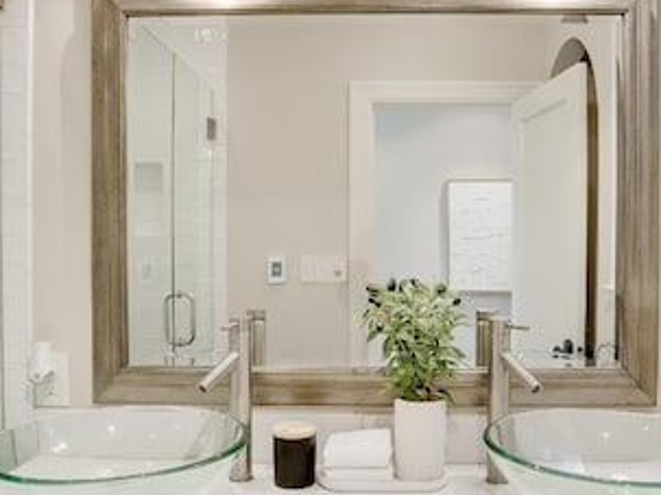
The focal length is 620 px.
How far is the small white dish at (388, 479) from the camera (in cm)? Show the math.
Edge pixels: (316, 481), (446, 481)
True size: about 24.0 cm
Apparent size = 446 - 316 = 130 px
Depth = focal length * true size / apparent size = 620 * 24.0 / 130 = 114.5 cm
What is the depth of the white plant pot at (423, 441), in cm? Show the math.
Edge pixels: (421, 401), (417, 483)
True size: about 15.4 cm
Apparent size = sqrt((421 - 417)^2 + (483 - 401)^2) = 82 px
Depth = focal length * true size / apparent size = 620 * 15.4 / 82 = 116.4 cm
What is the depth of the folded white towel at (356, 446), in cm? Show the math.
Edge pixels: (322, 449), (392, 449)
True size: about 13.3 cm
Apparent size = 392 - 322 = 70 px
Depth = focal length * true size / apparent size = 620 * 13.3 / 70 = 117.8 cm
